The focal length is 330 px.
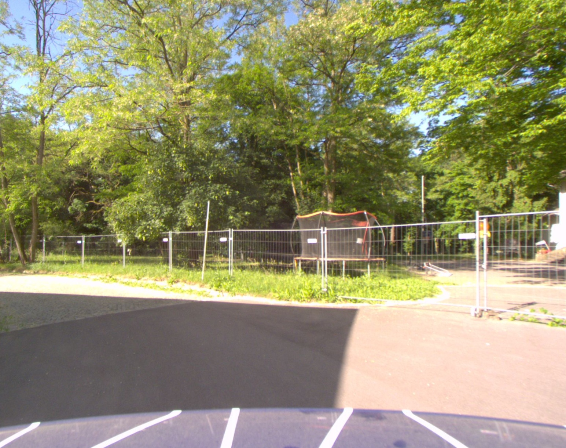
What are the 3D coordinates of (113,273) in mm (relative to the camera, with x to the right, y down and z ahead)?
(-7980, 2287, 14408)

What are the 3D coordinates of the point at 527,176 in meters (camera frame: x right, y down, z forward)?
(9.69, -1.86, 15.33)

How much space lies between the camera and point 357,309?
344 inches

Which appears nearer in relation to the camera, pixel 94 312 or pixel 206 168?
pixel 94 312

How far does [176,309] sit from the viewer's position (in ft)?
25.7

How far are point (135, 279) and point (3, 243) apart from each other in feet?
45.9

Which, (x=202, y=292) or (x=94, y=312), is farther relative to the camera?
(x=202, y=292)

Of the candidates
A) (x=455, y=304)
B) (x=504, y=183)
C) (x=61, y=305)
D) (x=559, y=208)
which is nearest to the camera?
(x=61, y=305)

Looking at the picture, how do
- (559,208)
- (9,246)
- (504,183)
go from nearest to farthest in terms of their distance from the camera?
(9,246) < (504,183) < (559,208)

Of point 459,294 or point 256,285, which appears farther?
point 459,294

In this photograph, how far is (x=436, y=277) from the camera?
775 inches

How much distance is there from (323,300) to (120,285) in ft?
27.4

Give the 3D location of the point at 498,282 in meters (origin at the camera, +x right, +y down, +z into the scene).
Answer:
(9.76, 2.77, 17.06)

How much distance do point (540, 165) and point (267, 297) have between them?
9984 mm

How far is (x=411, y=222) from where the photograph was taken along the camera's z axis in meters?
71.6

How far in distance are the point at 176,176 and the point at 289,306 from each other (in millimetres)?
9576

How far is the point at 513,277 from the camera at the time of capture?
63.2 ft

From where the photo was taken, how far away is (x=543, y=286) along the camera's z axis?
599 inches

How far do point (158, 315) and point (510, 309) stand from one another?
874cm

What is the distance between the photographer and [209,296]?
33.9 feet

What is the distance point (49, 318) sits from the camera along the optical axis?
6.65 meters

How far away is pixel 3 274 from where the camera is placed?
1590cm

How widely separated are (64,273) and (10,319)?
10.7 metres
